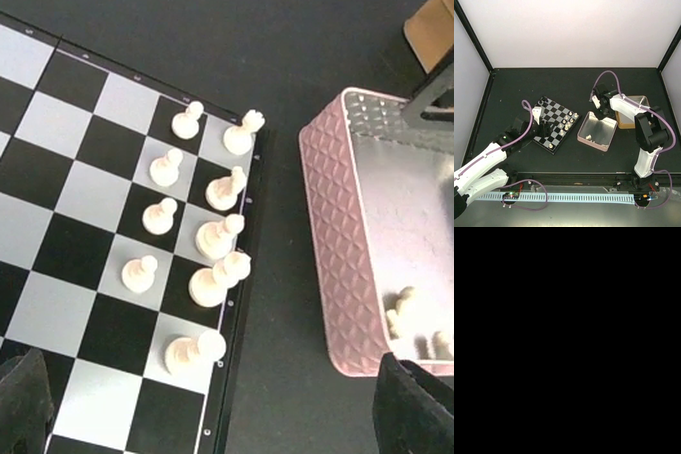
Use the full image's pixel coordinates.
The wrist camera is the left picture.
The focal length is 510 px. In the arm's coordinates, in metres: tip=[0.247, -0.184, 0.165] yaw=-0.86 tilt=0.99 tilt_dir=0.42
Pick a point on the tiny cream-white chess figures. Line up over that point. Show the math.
Tiny cream-white chess figures: pixel (218, 236)
Spot straight below the gripper: (80, 434)
Error right in the picture ≈ 0.055 m
Error up in the picture ≈ 0.093 m
Picture right, in the arm's axes = (cos(yaw), sin(yaw)) = (cos(-0.86), sin(-0.86)) = (0.652, -0.758)
Picture up, in the arm's axes = (-sin(yaw), cos(yaw)) = (0.758, 0.652)
Move = error right × picture right + error up × picture up = 0.055 × (0.652, -0.758) + 0.093 × (0.758, 0.652) = (0.106, 0.019) m
Target = tip + move = (0.247, -0.184) + (0.106, 0.019) = (0.353, -0.165) m
Distance to move = √(0.106² + 0.019²) = 0.108 m
Lined up to begin with (within 0.02 m)? 0.108 ≥ 0.02, so no
